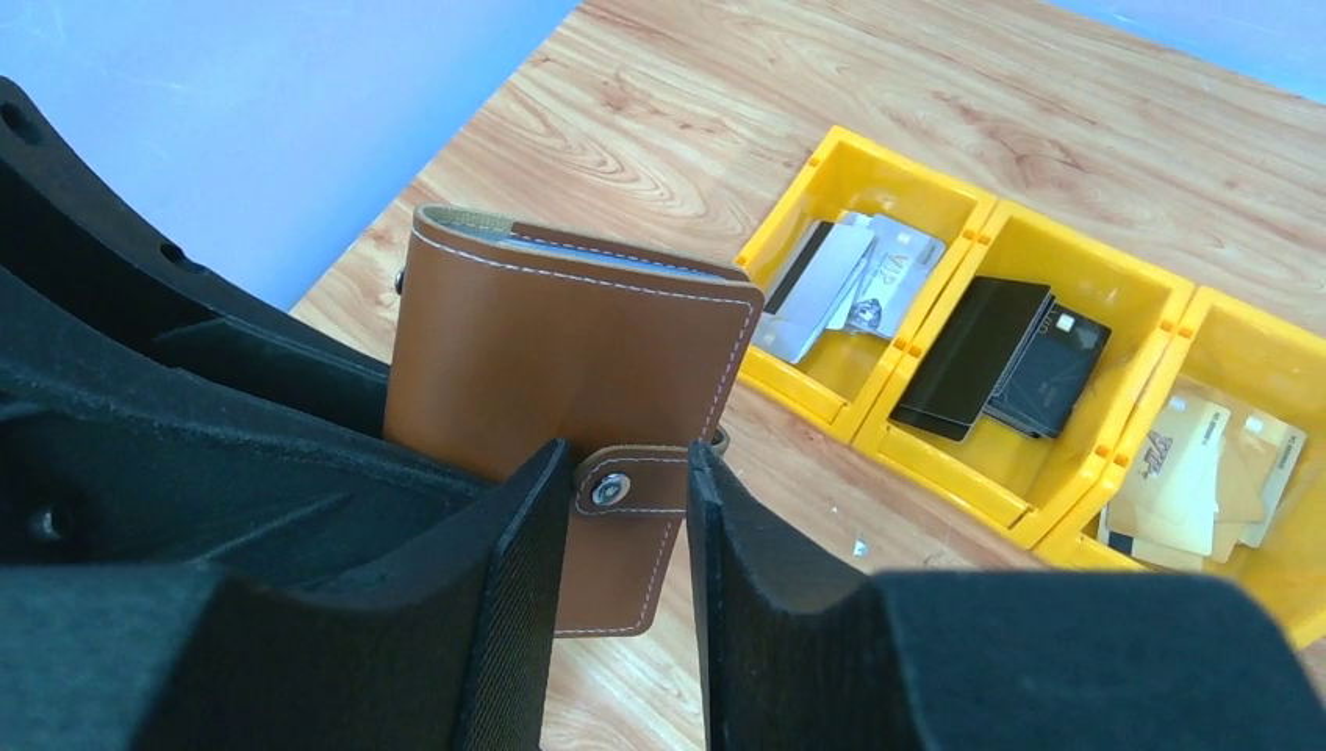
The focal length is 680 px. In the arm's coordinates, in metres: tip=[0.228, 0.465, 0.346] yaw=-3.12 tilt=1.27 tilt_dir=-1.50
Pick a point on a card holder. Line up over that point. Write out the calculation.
Card holder: pixel (573, 335)
Going straight down, the gripper lands at: (631, 461)
Offset right in the picture ≈ -0.007 m
Offset up in the picture ≈ 0.018 m
Picture right, in the arm's axes = (cos(yaw), sin(yaw)) = (cos(-3.12), sin(-3.12)) = (-1.000, -0.022)
Picture up, in the arm's axes = (-sin(yaw), cos(yaw)) = (0.022, -1.000)
Move = offset right * picture right + offset up * picture up = -0.007 * (-1.000, -0.022) + 0.018 * (0.022, -1.000) = (0.007, -0.018) m
Goal = tip + move = (0.228, 0.465) + (0.007, -0.018) = (0.235, 0.447) m
Length of the move = sqrt(0.007^2 + (-0.018)^2) = 0.019 m
Lined up to begin with (within 0.02 m)? 0.019 < 0.02, so yes
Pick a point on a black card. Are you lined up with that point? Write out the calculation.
Black card: pixel (1001, 309)
Going straight down, the gripper lands at: (631, 461)
Offset right in the picture ≈ 0.195 m
Offset up in the picture ≈ 0.175 m
Picture right, in the arm's axes = (cos(yaw), sin(yaw)) = (cos(-3.12), sin(-3.12)) = (-1.000, -0.022)
Picture up, in the arm's axes = (-sin(yaw), cos(yaw)) = (0.022, -1.000)
Move = offset right * picture right + offset up * picture up = 0.195 * (-1.000, -0.022) + 0.175 * (0.022, -1.000) = (-0.191, -0.179) m
Goal = tip + move = (0.228, 0.465) + (-0.191, -0.179) = (0.037, 0.286) m
Length of the move = sqrt((-0.191)^2 + (-0.179)^2) = 0.262 m
Lined up (within 0.02 m)? 0.262 >= 0.02, so no
